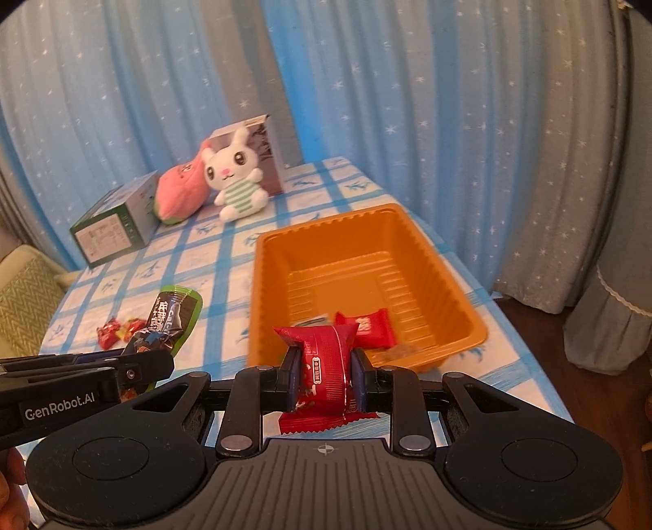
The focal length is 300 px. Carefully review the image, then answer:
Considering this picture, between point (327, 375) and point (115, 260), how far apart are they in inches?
29.53

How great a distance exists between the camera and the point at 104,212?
0.579 meters

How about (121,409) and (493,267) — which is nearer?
(121,409)

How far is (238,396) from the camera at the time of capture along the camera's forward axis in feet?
0.256

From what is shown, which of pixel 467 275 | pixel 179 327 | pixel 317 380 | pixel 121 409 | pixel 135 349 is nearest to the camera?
pixel 121 409

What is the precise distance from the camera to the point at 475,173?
2.871 feet

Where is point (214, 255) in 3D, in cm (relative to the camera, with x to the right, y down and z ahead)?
(-20.9, -5.2, 55.2)

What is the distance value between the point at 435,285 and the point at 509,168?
808 mm

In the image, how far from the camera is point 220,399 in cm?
8.6

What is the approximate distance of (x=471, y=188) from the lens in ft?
2.998

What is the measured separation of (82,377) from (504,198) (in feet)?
3.757

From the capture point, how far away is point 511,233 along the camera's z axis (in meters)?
1.020

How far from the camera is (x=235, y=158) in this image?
580mm

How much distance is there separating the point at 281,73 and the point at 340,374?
2.851 ft

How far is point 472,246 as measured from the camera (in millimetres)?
1053

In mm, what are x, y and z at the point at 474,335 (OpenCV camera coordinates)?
(129, 46, 241)

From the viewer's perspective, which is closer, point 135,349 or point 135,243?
point 135,349

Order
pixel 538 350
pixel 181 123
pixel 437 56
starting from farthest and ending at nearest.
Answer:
pixel 538 350 > pixel 181 123 > pixel 437 56

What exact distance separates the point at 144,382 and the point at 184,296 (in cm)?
7.7

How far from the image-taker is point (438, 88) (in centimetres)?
66.5

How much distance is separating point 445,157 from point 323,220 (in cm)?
59.7

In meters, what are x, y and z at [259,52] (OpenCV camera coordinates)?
(-0.177, -0.624, 0.642)

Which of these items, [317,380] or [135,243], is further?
[135,243]
